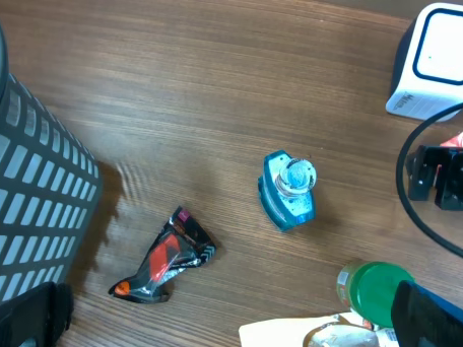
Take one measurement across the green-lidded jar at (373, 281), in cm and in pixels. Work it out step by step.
True size ~ 6.1 cm
Endpoints: (359, 314), (383, 261)
Apparent size = sqrt((383 - 359)**2 + (314 - 261)**2) = 58 px
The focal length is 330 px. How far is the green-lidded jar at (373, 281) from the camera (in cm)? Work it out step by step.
Depth = focal length * true size / apparent size = 330 * 6.1 / 58 = 34.7 cm
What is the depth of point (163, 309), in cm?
42.8
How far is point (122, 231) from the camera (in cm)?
45.2
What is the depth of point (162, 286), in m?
0.425
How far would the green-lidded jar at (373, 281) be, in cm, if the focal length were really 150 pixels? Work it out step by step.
Depth = focal length * true size / apparent size = 150 * 6.1 / 58 = 15.8 cm
